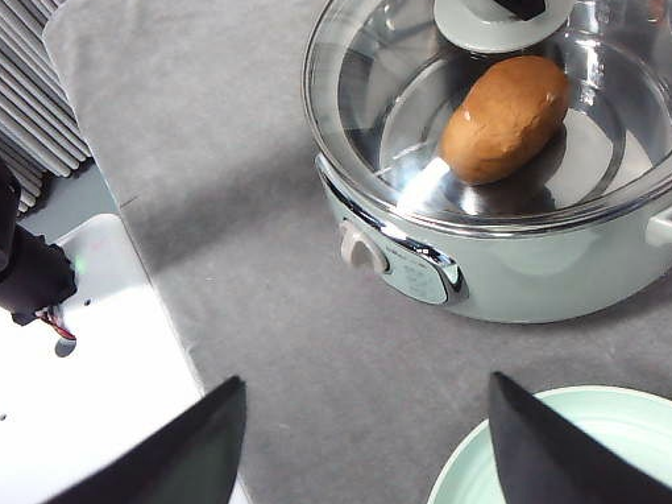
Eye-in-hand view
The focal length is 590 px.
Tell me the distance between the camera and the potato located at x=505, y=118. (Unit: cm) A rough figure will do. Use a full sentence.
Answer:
The range from the camera to the potato located at x=505, y=118 is 35 centimetres.
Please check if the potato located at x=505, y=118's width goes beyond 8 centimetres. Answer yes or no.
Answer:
No
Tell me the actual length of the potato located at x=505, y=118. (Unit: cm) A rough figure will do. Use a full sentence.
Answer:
In real life, the potato located at x=505, y=118 is about 9 centimetres long.
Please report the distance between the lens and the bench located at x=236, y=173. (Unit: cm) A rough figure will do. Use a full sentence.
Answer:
In this image, the depth of the bench located at x=236, y=173 is roughly 52 centimetres.
